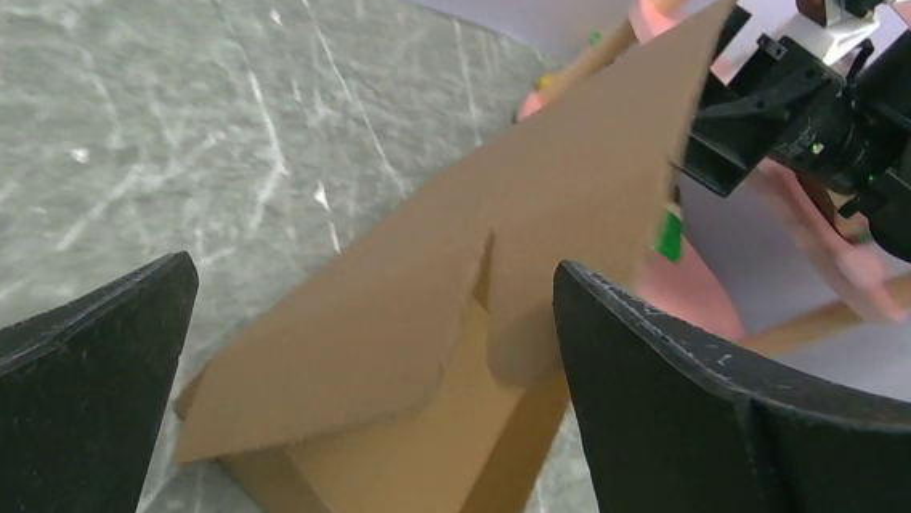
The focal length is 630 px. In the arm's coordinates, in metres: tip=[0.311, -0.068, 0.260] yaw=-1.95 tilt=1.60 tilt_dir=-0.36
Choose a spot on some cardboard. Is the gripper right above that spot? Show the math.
Cardboard: at (371, 444)
Where the gripper would land: (104, 509)
Error right in the picture ~ 0.150 m
Error up in the picture ~ 0.064 m
Picture right, in the arm's axes = (cos(yaw), sin(yaw)) = (cos(-1.95), sin(-1.95)) = (-0.370, -0.929)
Picture up, in the arm's axes = (-sin(yaw), cos(yaw)) = (0.929, -0.370)
Move = error right * picture right + error up * picture up = 0.150 * (-0.370, -0.929) + 0.064 * (0.929, -0.370) = (0.004, -0.163) m
Goal = tip + move = (0.311, -0.068) + (0.004, -0.163) = (0.315, -0.231) m
Distance to move = sqrt(0.004**2 + (-0.163)**2) = 0.163 m
Lined up (within 0.02 m)? 0.163 >= 0.02, so no
